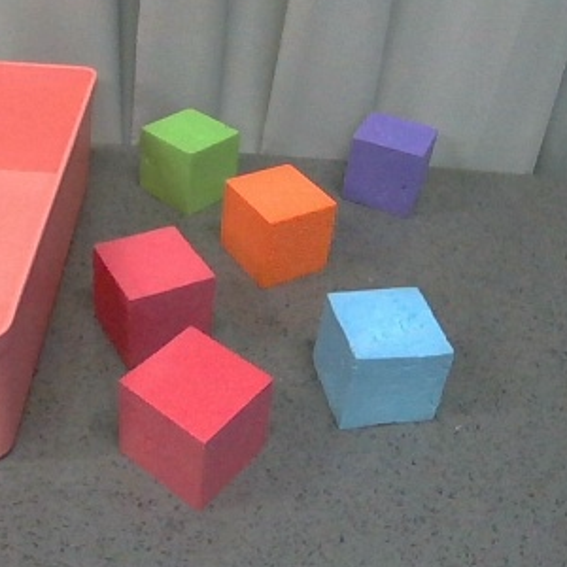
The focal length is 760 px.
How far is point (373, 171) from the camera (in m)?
0.646
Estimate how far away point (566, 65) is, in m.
0.676
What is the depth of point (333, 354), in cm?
45.8
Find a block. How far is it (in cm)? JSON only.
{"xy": [195, 409], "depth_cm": 38.3}
